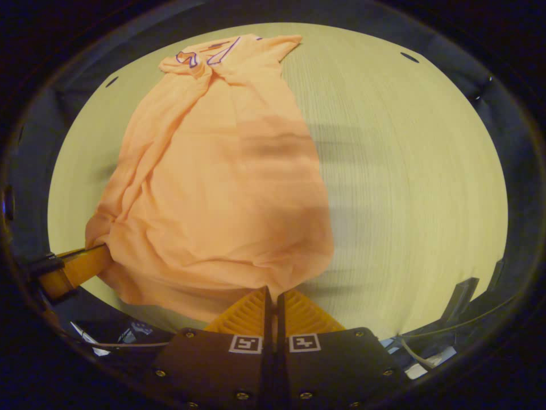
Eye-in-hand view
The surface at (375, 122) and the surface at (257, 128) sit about 5.1 inches from each other.
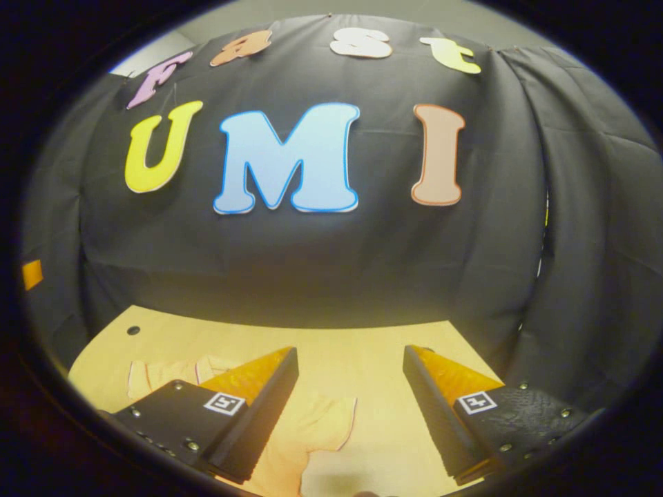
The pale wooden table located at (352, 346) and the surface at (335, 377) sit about 4.7 inches from each other.
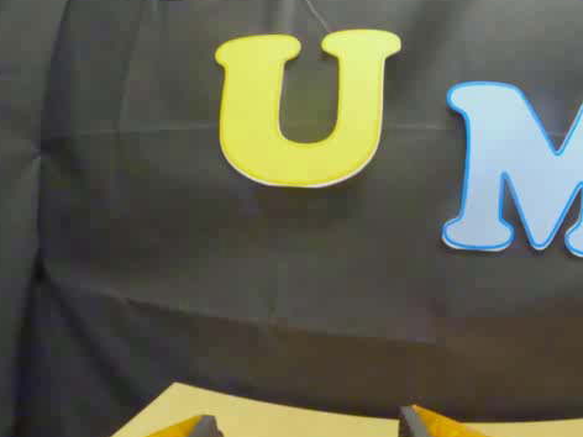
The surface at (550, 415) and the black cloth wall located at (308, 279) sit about 23.3 inches from each other.
